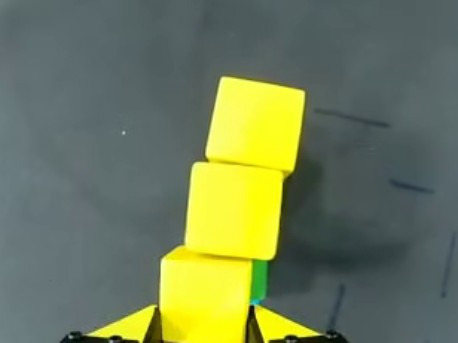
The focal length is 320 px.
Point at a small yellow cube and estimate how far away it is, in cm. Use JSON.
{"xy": [202, 288], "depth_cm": 9.6}
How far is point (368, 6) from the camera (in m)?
0.187
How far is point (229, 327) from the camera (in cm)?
9.6
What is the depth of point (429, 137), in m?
0.179
